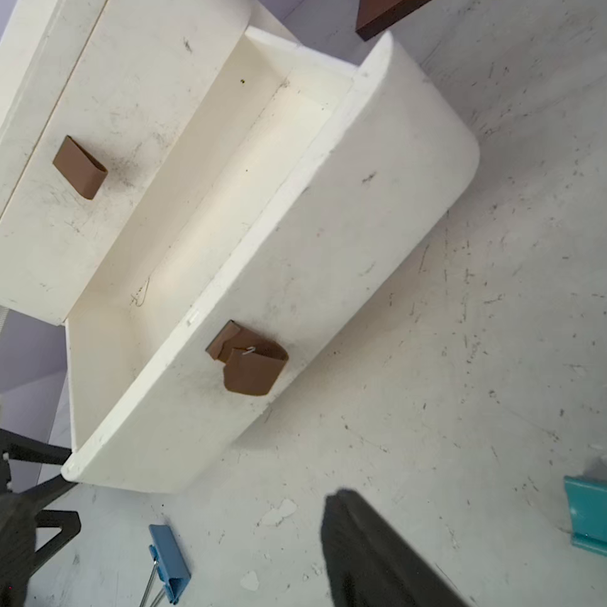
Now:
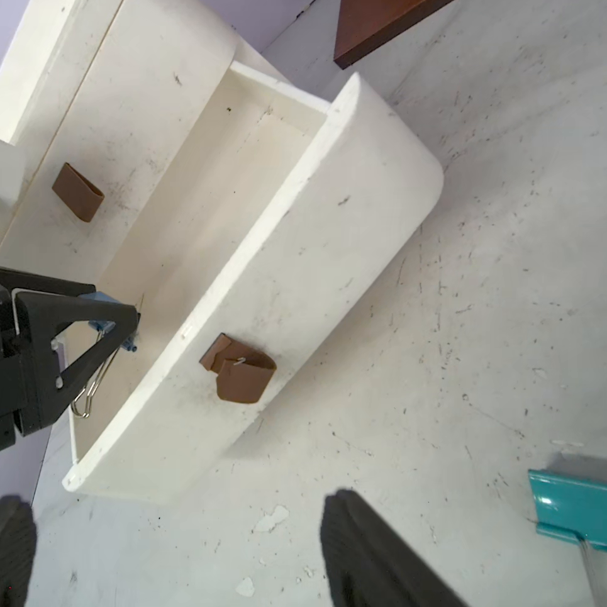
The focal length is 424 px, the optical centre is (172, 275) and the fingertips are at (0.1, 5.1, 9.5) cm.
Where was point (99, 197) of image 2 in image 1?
[102, 173]
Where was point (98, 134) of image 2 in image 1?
[101, 105]
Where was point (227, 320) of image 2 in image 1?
[236, 306]
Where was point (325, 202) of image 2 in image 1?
[348, 178]
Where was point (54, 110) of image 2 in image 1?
[54, 78]
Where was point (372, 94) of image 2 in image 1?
[405, 56]
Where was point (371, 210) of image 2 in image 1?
[398, 188]
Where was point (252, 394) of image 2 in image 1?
[261, 385]
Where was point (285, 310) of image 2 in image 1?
[300, 296]
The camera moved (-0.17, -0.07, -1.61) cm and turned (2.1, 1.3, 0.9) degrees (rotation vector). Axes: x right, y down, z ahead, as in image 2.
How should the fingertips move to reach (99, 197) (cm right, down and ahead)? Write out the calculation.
Match in image 1: (102, 173)
Lens distortion: small
Without the rotation = (102, 173) rotated by (-2.1, -1.3, -0.9) degrees = (91, 190)
Disparity in x = 91 - 99 = -8 px, too small to triangulate
Depth ≈ 27.7 cm
Right of the camera ≈ -4.8 cm
Down from the camera ≈ -4.7 cm
From the fingertips = (right, down, depth) - fingertips = (-4.8, -4.7, 27.7) - (0.1, 5.1, 9.5) = (-4.9, -9.8, 18.2) cm
If I closed now, would that point be between the fingertips? no
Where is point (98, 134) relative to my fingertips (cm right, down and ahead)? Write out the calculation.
Match in image 1: (101, 105)
Lens distortion: small, but non-square pixels can throw off triangulation
Depth ≈ 28.0 cm
Right of the camera ≈ -4.9 cm
Down from the camera ≈ -8.7 cm
From the fingertips = (right, down, depth) - fingertips = (-4.9, -8.7, 28.0) - (0.1, 5.1, 9.5) = (-5.0, -13.8, 18.5) cm
If I closed now, would that point be between the fingertips? no
